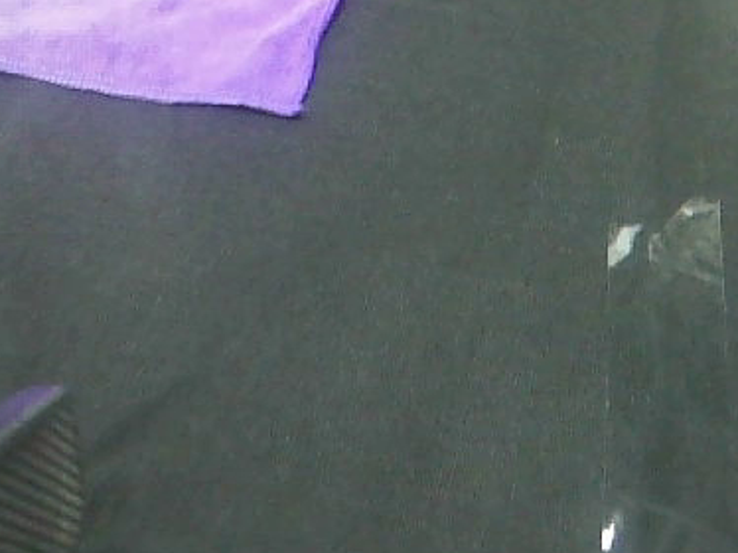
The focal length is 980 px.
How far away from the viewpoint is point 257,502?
335 mm

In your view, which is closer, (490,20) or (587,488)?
(587,488)

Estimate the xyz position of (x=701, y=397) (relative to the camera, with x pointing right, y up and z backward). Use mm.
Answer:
(115, -42, -340)

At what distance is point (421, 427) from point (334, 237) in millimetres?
83

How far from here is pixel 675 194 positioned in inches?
14.93

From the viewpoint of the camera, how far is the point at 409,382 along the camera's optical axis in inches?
13.81

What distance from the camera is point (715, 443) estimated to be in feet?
1.090

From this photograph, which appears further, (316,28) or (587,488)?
(316,28)

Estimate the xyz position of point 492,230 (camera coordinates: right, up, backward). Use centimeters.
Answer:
(4.8, 1.8, -37.8)

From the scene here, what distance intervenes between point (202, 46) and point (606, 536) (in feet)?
0.865

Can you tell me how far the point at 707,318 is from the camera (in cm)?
35.3

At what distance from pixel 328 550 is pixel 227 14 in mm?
241

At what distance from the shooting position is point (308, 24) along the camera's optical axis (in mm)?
436

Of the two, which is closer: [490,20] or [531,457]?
[531,457]

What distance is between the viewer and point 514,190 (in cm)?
38.5

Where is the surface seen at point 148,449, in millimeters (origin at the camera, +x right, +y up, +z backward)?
(-74, -58, -347)

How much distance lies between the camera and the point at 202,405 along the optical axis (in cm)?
35.3

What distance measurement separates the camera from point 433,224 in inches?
14.99

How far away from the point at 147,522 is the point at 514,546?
119 mm

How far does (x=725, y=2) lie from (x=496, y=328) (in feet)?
0.634

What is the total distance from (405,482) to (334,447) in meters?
0.027
